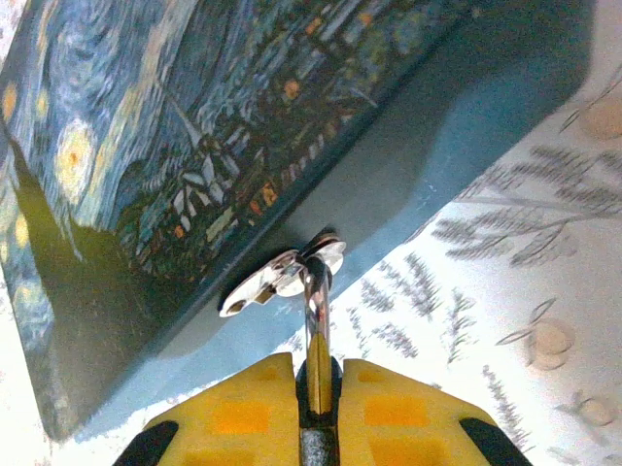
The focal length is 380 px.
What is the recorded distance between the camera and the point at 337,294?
140 millimetres

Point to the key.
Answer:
[316,330]

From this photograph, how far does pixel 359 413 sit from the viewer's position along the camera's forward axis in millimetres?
65

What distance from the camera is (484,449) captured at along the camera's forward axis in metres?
0.055

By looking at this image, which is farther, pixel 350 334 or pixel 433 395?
pixel 350 334

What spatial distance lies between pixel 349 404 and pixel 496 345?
6.3cm

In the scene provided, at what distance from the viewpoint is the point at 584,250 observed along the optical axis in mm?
100

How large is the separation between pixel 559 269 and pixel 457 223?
0.099 feet

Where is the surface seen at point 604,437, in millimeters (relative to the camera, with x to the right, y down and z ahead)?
(75, 53, 97)

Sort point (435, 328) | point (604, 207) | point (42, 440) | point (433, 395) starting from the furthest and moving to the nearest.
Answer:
point (42, 440) > point (435, 328) > point (604, 207) > point (433, 395)

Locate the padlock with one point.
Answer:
(282, 279)

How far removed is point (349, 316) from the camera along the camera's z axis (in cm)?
13.9

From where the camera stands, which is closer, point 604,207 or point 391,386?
point 391,386

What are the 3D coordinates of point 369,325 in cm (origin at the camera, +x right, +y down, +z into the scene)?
(2.0, 3.3, 13.4)

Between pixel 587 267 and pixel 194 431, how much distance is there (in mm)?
102

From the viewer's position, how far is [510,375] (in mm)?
109

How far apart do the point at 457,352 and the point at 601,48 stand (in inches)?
3.68

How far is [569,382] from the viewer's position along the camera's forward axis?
0.101 m

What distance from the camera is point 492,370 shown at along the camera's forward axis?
0.112 m
